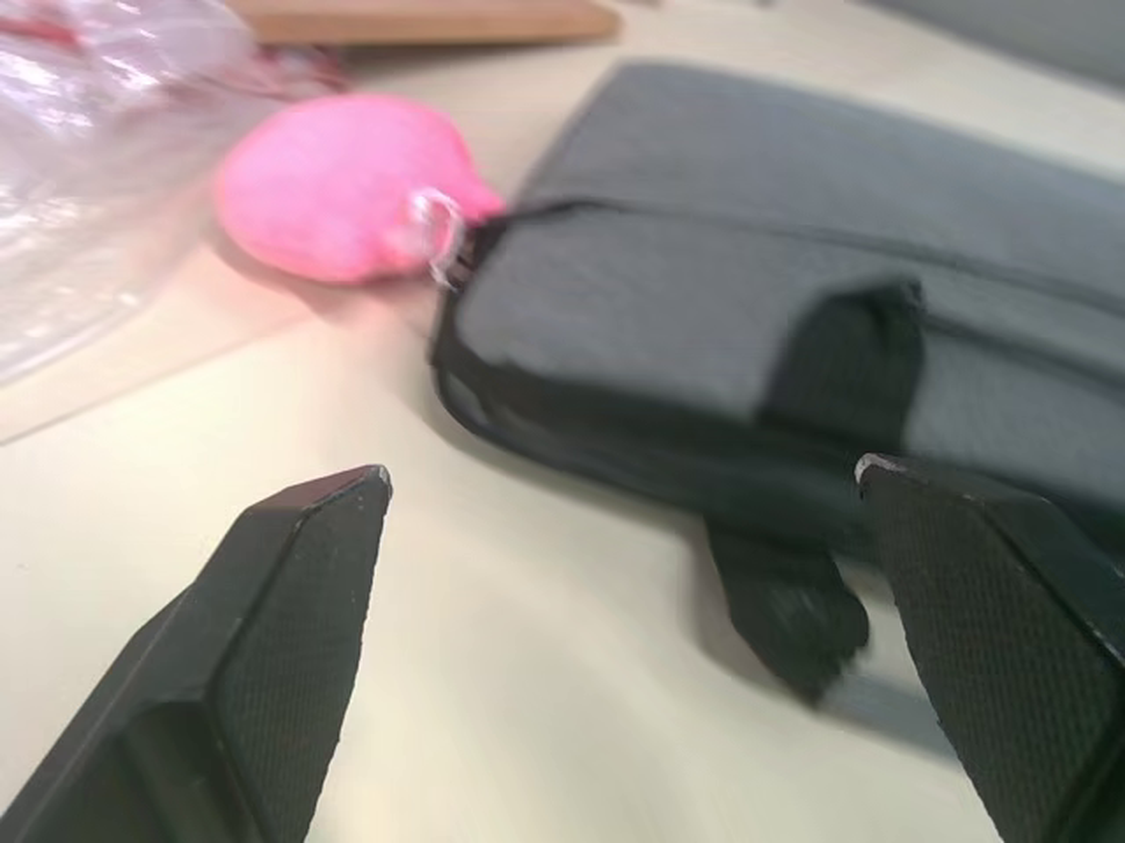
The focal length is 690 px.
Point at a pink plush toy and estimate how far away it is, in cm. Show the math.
Pixel: (354, 188)
Opposite edges: (254, 254), (454, 127)
Span in the image = sqrt((454 - 254)^2 + (254 - 127)^2) = 237 px
Physical span: about 9.5 cm
Depth = focal length * physical span / span in the image = 690 * 9.5 / 237 = 27.7 cm
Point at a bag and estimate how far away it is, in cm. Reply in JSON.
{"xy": [747, 285], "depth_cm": 23.1}
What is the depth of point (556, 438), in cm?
20.2
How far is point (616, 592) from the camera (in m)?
0.192
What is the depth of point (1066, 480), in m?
0.179
